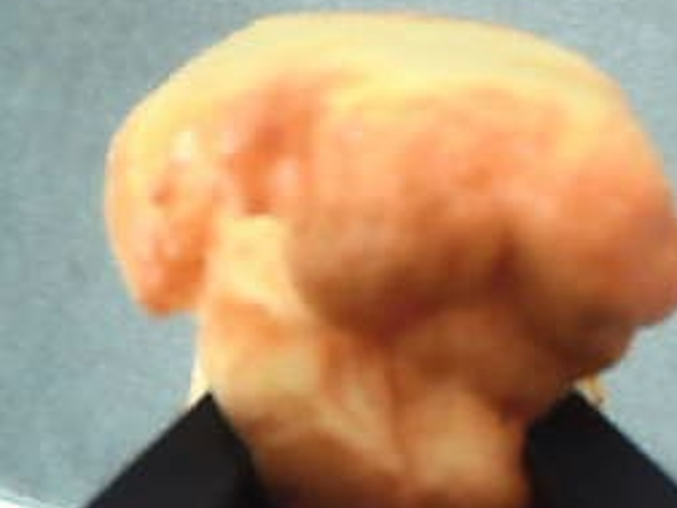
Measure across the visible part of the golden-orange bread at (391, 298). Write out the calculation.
Real size ≈ 3.9 cm
Endpoints: (225, 410), (641, 132)
Size in pixels = √((641 − 225)² + (410 − 132)²) = 500 px
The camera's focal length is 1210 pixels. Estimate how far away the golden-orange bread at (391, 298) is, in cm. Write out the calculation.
Distance from the camera = focal length × real size / size in pixels = 1210 × 3.9 / 500 = 9.4 cm
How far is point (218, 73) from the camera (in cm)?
9.9
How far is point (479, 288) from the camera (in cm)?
8.9
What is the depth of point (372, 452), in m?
0.09
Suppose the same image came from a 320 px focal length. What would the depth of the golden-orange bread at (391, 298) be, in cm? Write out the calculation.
Distance from the camera = focal length × real size / size in pixels = 320 × 3.9 / 500 = 2.5 cm
